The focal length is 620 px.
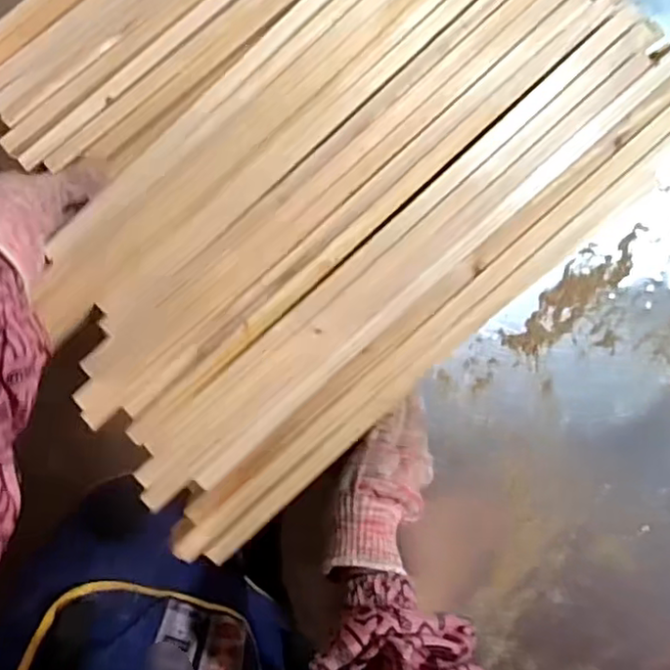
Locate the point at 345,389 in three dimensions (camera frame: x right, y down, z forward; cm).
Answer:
(0.5, 3.9, 47.9)

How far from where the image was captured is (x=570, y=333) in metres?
0.575

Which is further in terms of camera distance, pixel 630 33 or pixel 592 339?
pixel 592 339

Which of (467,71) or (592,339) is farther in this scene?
(592,339)

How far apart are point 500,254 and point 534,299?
10.3 cm

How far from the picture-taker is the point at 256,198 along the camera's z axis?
0.462 metres

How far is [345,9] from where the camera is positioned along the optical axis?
0.459 metres

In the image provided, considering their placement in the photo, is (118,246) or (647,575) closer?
(118,246)

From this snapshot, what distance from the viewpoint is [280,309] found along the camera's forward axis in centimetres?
47.4

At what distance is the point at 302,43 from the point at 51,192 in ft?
0.733

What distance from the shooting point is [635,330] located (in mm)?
579

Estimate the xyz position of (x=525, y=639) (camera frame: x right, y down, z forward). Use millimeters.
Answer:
(157, 257, 589)

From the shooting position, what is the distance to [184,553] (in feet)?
1.558

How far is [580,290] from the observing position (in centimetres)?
57.4

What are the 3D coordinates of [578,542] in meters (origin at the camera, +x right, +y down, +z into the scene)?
(0.203, 0.174, 0.590)

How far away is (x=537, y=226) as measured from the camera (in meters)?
0.484

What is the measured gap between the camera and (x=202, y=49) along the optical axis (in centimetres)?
49.3

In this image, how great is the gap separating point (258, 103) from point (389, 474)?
29.1 centimetres

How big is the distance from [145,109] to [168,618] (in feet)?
1.439

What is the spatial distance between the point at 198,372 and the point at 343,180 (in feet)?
0.602

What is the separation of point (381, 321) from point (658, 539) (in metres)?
0.323
